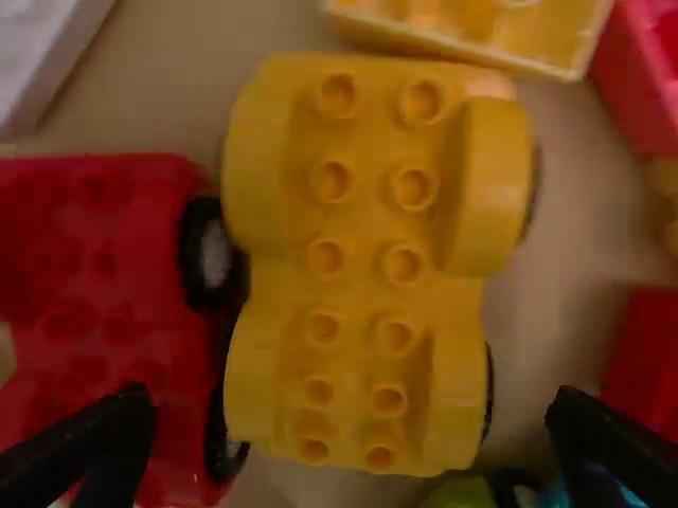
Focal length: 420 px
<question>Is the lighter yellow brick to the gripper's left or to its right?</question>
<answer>right</answer>
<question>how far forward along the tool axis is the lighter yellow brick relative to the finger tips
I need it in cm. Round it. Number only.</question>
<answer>2</answer>
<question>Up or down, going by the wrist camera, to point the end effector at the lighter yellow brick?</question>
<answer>up</answer>
